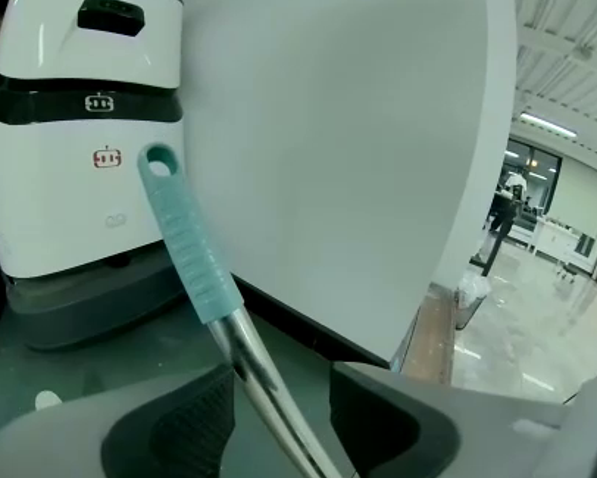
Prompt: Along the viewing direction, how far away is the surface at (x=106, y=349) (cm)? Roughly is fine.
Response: It's about 44 cm away.

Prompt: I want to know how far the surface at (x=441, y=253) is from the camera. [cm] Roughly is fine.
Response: 37 cm from the camera.

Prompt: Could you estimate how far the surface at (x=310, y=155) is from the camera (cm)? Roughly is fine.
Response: Approximately 47 cm.

